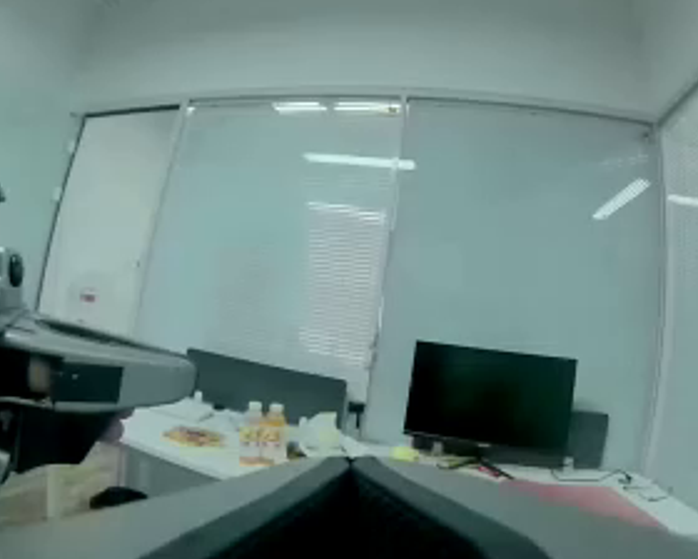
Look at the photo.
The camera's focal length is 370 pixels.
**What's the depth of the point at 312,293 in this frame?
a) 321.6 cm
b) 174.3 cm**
b)

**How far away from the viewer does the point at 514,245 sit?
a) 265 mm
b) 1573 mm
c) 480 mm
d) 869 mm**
b)

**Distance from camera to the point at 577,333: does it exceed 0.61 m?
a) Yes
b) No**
a)

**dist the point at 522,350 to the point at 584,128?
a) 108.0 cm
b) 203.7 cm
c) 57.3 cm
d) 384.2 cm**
a)

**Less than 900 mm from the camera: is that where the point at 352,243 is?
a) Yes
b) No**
b)

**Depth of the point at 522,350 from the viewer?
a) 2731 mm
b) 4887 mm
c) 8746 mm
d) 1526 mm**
d)

